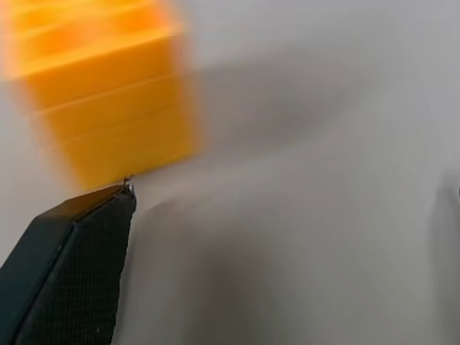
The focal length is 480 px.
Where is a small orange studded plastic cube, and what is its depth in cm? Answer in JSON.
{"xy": [93, 60], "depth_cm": 8.5}
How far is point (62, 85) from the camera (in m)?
0.086
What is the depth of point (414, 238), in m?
0.108
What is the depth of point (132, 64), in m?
0.089
